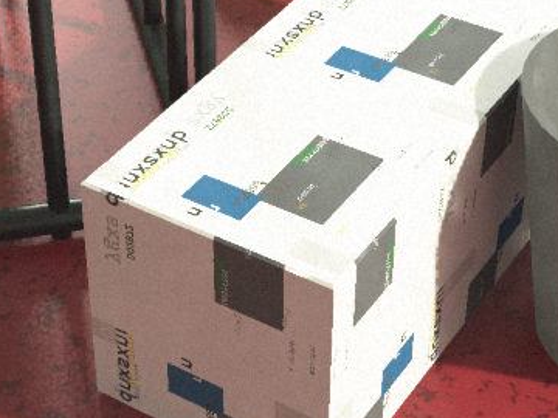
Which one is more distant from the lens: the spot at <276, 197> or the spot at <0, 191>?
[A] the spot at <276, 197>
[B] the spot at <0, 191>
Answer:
B
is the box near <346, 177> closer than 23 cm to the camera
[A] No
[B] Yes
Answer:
A
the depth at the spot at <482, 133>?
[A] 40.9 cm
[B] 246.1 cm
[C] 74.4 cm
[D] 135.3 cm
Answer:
A
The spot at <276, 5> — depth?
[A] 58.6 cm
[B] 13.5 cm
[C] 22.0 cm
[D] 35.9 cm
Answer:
A
